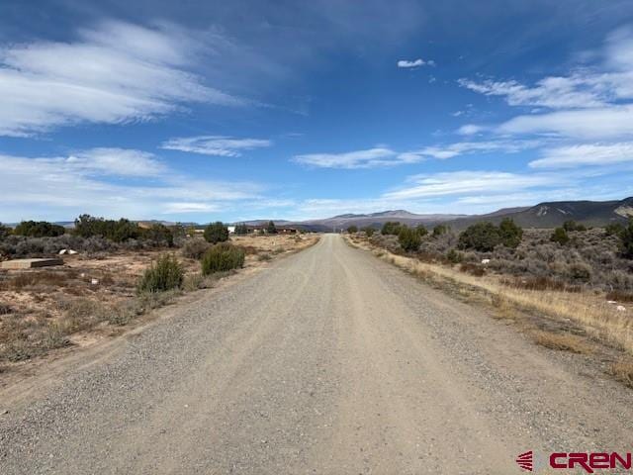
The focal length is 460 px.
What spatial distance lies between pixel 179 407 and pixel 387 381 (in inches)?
113

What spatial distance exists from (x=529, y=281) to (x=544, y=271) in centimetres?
506

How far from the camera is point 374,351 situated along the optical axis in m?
8.27

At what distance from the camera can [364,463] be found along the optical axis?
13.9 feet

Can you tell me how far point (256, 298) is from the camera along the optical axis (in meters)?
15.3

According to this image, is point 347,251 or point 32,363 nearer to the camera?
point 32,363

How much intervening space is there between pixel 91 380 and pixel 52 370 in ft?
3.58

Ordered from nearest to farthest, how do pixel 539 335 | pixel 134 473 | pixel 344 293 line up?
pixel 134 473 → pixel 539 335 → pixel 344 293

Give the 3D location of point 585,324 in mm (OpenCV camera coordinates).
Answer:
(6724, 2167, 11500)

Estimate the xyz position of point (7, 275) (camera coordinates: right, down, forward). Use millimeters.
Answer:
(-14973, 1845, 22250)

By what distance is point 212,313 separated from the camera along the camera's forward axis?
12.5 meters

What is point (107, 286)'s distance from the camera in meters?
20.1

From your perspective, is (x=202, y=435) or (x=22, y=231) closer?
(x=202, y=435)

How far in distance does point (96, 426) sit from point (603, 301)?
1877 cm

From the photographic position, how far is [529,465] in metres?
4.20

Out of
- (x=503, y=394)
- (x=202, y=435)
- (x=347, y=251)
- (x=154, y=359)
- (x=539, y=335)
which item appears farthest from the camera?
(x=347, y=251)

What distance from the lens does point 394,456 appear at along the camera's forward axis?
4.34 metres

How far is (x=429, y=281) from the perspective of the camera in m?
21.6

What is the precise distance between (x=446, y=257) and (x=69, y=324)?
31993 mm

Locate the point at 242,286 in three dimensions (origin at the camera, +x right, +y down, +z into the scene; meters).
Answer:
(-3.08, 2.05, 19.20)

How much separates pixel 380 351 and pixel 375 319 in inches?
130

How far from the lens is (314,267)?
2809 centimetres

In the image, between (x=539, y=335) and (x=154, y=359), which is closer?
(x=154, y=359)
